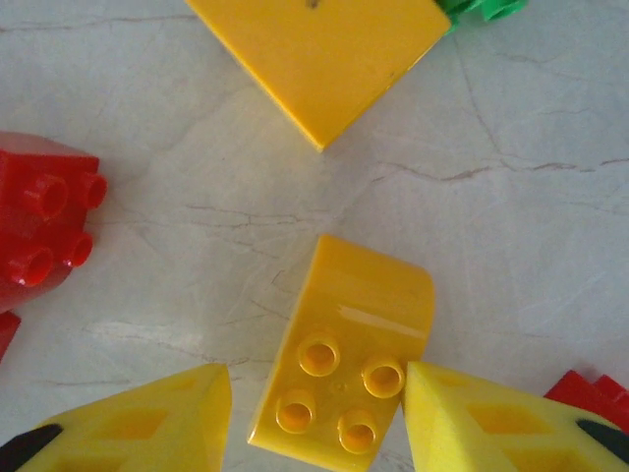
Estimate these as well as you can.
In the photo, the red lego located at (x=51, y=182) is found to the left of the gripper.
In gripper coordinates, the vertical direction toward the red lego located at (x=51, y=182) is up.
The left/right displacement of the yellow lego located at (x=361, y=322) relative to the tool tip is 1.0 centimeters right.
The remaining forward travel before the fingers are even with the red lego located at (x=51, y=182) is 0.9 centimeters.
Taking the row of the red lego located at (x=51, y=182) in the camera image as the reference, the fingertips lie below it.
